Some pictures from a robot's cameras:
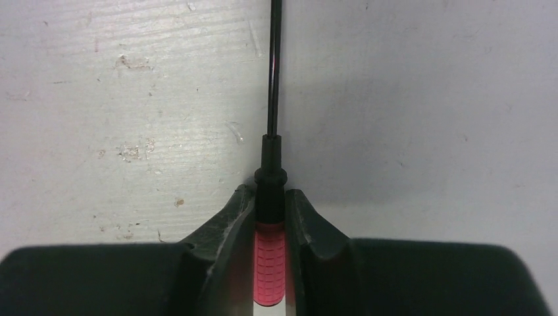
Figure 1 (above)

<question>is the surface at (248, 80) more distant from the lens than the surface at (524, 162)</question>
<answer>No.</answer>
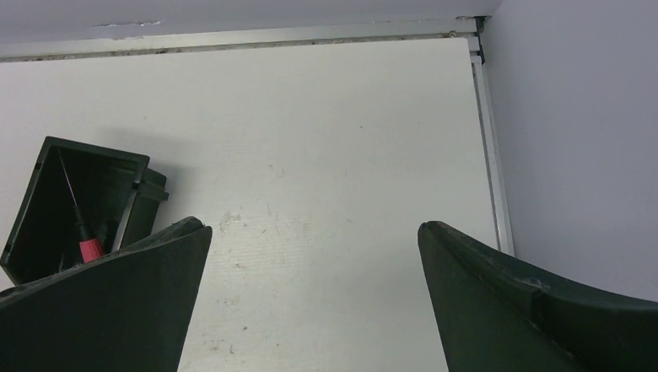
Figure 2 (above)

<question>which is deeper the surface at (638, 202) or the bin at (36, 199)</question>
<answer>The bin at (36, 199).</answer>
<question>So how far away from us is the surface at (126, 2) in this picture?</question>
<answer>444 mm.</answer>
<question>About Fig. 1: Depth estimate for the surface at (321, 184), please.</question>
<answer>150 mm.</answer>
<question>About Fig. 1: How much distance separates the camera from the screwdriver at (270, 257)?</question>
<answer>142 mm.</answer>
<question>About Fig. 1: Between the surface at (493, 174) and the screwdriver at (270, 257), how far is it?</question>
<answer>125 mm.</answer>
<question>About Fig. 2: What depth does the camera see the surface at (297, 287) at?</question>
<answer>441 mm.</answer>
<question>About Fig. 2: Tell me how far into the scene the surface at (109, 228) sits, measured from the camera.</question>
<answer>446 mm.</answer>
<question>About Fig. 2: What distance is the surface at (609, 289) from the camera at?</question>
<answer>342 mm.</answer>
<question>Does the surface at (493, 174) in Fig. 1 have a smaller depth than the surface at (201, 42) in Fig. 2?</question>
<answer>Yes.</answer>
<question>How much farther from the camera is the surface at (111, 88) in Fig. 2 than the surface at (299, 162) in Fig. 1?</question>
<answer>338 mm.</answer>
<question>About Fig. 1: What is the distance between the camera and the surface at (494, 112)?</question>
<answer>135 mm.</answer>
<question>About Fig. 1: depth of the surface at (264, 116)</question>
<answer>134 mm.</answer>
